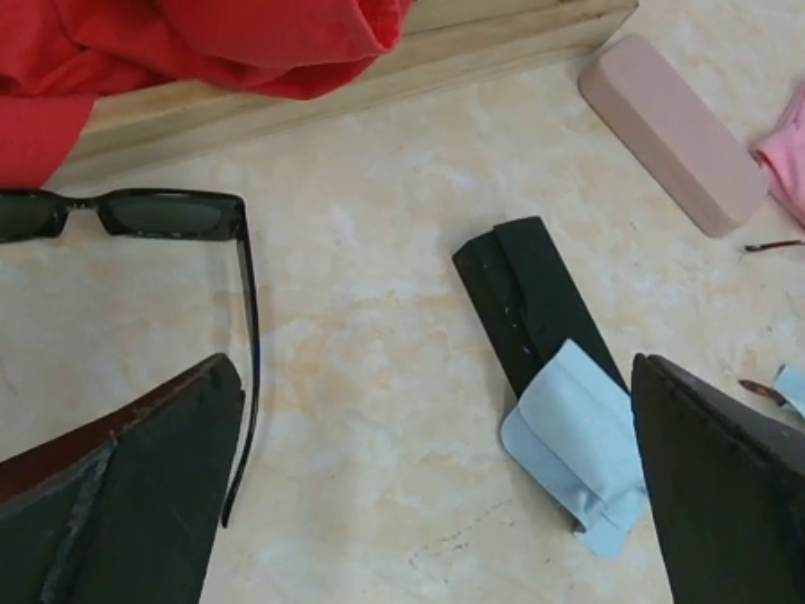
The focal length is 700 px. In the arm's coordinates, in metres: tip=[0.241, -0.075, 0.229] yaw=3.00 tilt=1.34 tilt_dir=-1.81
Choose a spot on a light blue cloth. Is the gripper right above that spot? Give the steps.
Light blue cloth: pixel (569, 431)
Going straight down, the gripper lands at: (259, 506)
Error right in the image ≈ 0.152 m
Error up in the image ≈ 0.044 m
Image right, in the arm's axes = (cos(yaw), sin(yaw)) = (cos(3.00), sin(3.00)) = (-0.990, 0.141)
Image up, in the arm's axes = (-sin(yaw), cos(yaw)) = (-0.141, -0.990)
Move = error right × image right + error up × image up = 0.152 × (-0.990, 0.141) + 0.044 × (-0.141, -0.990) = (-0.157, -0.022) m
Target = tip + move = (0.241, -0.075) + (-0.157, -0.022) = (0.084, -0.097) m
Distance to move = √((-0.157)² + (-0.022)²) = 0.159 m
Lined up (within 0.02 m)? 0.159 ≥ 0.02, so no
